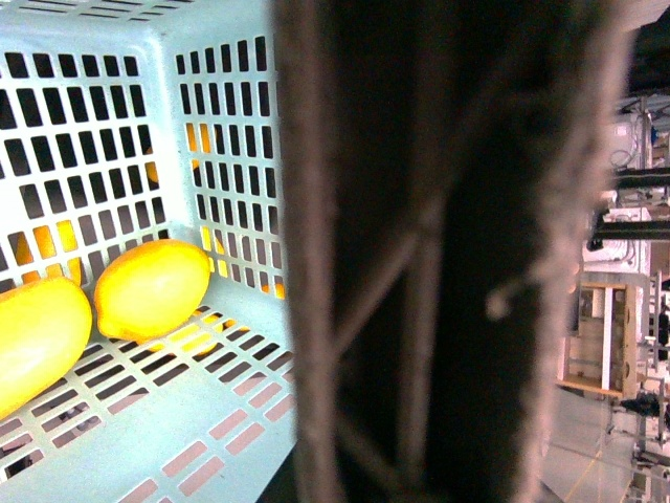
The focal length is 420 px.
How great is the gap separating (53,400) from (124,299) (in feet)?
0.243

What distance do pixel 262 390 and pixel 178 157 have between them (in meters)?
0.183

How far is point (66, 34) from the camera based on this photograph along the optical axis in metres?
0.244

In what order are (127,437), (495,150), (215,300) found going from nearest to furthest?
(495,150) < (127,437) < (215,300)

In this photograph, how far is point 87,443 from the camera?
0.234 m

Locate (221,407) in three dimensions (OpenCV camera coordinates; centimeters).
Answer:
(-7.0, 9.2, 25.7)

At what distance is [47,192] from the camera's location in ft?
0.858

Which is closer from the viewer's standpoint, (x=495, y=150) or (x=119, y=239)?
(x=495, y=150)

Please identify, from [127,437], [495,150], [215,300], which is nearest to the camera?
[495,150]

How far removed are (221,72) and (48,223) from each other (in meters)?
0.144

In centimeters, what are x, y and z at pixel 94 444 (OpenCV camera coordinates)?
(-13.5, 10.6, 23.3)

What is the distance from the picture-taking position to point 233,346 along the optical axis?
0.310 metres

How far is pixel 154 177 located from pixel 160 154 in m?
0.019

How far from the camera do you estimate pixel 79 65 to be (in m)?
0.257

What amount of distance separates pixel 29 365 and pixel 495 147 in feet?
0.878

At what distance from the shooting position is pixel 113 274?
0.908 feet

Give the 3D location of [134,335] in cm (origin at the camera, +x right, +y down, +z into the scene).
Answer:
(-14.0, 5.5, 29.1)

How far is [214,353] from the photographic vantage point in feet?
0.994

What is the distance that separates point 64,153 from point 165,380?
0.530 ft

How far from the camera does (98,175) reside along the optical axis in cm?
28.7

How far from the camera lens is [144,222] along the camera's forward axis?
321 millimetres

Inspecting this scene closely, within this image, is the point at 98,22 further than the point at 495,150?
Yes

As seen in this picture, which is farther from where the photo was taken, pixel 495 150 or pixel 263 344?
pixel 263 344
